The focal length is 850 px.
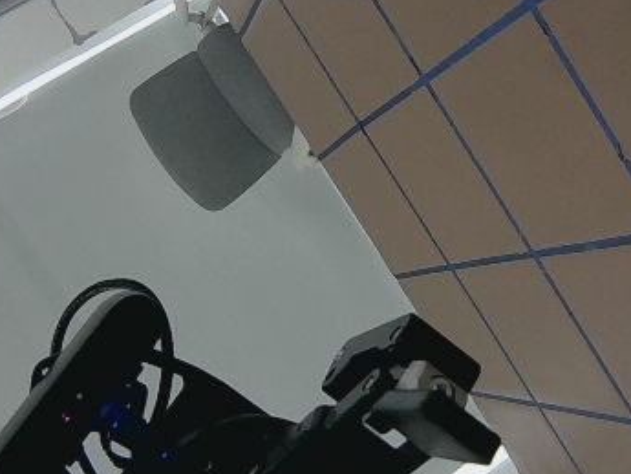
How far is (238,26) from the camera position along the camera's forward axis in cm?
139.7

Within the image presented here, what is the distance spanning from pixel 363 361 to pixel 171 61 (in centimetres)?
239.4

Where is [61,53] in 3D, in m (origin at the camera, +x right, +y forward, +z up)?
(-0.741, 2.480, 0.533)

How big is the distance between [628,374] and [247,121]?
56.90 inches

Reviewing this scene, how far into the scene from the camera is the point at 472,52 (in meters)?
0.864

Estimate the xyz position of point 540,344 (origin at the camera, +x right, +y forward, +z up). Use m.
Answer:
(0.293, 1.112, -0.141)

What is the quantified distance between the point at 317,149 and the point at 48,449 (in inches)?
43.98

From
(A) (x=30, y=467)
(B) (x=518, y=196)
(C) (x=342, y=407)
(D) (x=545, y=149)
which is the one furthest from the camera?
(B) (x=518, y=196)

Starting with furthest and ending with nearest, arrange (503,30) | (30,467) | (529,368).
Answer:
(529,368) → (503,30) → (30,467)

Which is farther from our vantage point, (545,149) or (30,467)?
(545,149)

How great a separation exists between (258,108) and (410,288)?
94.4 centimetres

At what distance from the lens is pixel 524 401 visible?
127.5 centimetres

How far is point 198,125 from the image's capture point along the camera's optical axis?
2.277m

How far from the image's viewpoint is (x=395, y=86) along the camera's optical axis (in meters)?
1.044

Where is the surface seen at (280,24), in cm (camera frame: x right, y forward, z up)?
(-5.1, 124.4, 30.8)

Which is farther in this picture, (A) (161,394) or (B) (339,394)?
(A) (161,394)

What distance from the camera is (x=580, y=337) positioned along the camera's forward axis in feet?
3.316

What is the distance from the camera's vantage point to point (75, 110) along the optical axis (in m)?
2.494

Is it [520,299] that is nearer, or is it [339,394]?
[339,394]

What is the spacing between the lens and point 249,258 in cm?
258.6

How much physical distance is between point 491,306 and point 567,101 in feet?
1.486

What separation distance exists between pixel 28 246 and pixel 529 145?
189.6 centimetres

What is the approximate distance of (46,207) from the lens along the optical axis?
2.463 m
